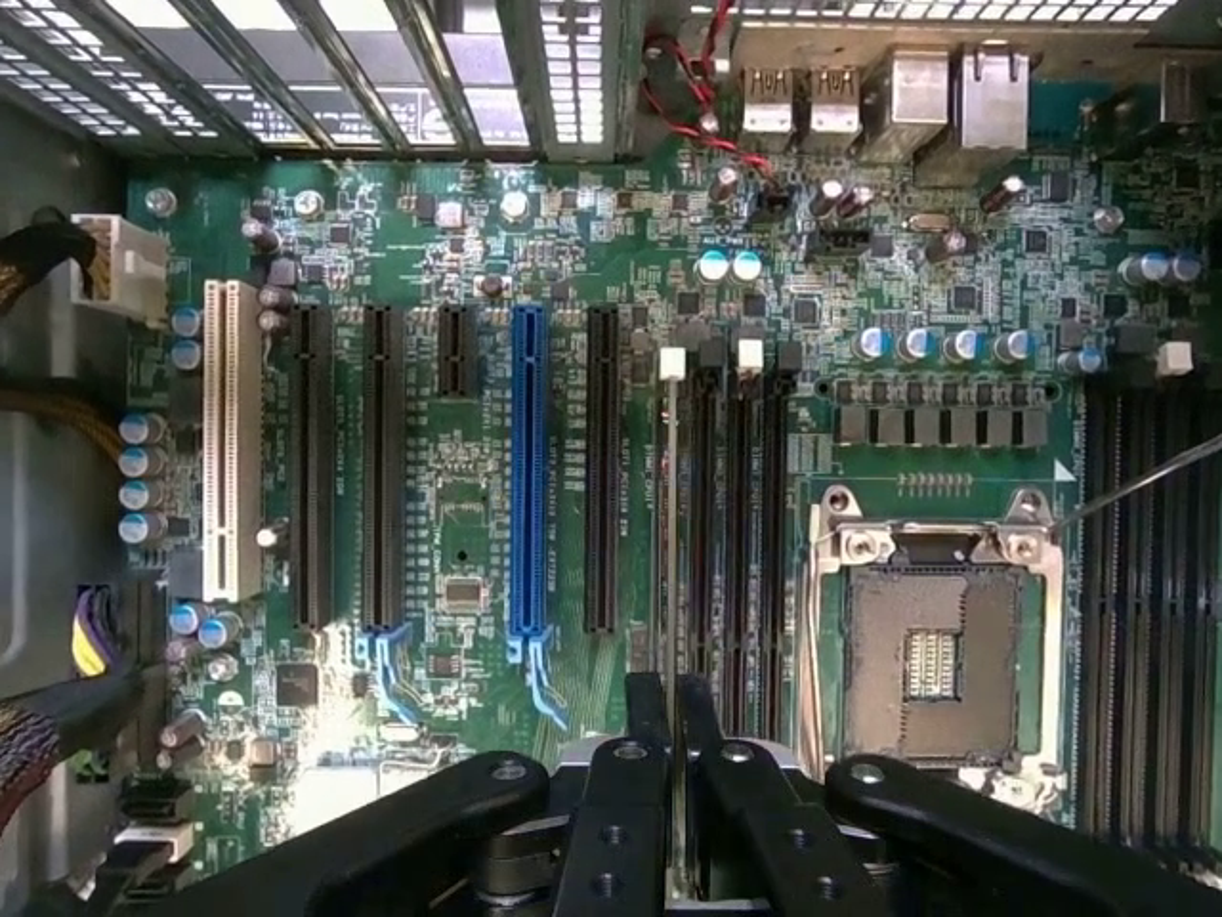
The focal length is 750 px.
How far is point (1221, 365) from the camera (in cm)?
20.0
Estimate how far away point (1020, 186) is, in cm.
20.1
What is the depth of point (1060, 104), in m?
0.204
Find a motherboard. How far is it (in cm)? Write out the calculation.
Position in the image: (493, 440)
Edge pixels: (129, 508), (1088, 452)
Size in the image = √((1088 − 129)² + (508 − 452)²) = 961 px
True size ≈ 27.0 cm
Depth = focal length × true size ÷ size in the image = 750 × 27.0 ÷ 961 = 21.1 cm
